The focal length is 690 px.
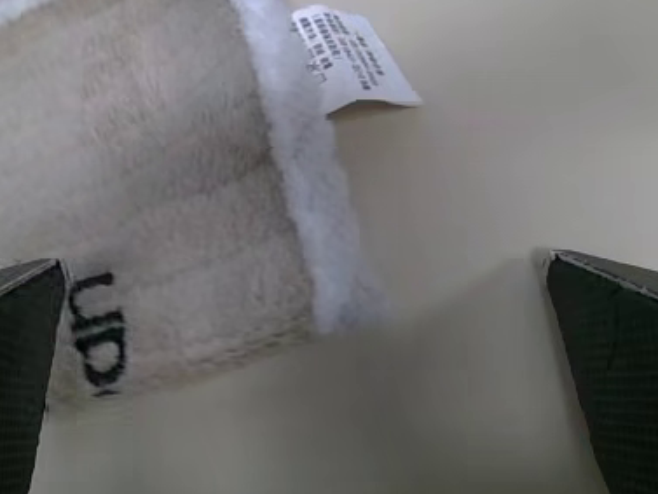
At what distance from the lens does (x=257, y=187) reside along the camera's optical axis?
11.3 centimetres

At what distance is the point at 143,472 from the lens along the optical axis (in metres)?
0.10

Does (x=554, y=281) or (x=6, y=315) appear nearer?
(x=6, y=315)

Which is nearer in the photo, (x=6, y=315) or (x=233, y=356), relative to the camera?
(x=6, y=315)

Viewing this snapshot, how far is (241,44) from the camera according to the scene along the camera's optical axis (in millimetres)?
123

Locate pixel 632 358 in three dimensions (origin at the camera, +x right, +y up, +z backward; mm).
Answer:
(34, -12, -83)

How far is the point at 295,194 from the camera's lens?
112 mm

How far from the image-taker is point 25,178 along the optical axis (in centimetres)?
12.2

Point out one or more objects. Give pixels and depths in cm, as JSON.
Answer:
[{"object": "small white label", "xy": [353, 61], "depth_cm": 12.1}]

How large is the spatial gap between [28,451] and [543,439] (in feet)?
0.22

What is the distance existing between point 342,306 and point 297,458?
2.3 centimetres

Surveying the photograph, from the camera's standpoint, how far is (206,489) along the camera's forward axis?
0.10 metres

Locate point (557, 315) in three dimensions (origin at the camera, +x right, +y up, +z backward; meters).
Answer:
(0.032, -0.009, -0.102)

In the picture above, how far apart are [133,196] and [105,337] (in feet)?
0.08

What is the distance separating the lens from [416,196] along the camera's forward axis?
0.11 m

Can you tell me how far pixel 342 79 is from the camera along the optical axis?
0.12 m

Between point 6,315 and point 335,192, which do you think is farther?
point 335,192
